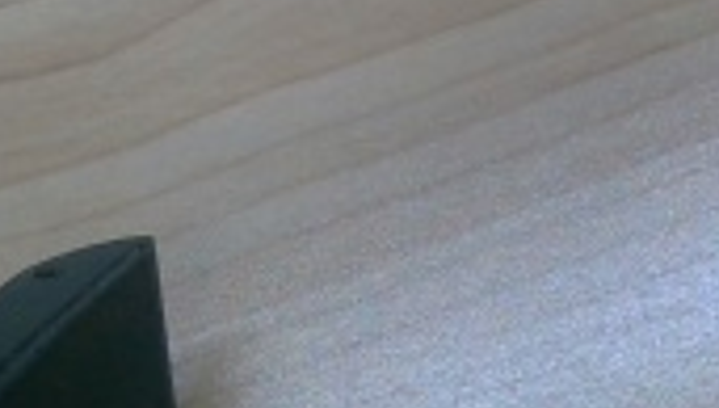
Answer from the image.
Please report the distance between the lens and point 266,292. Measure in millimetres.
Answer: 110 millimetres
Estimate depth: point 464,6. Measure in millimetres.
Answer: 126 millimetres
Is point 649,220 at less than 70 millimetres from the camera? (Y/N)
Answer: N
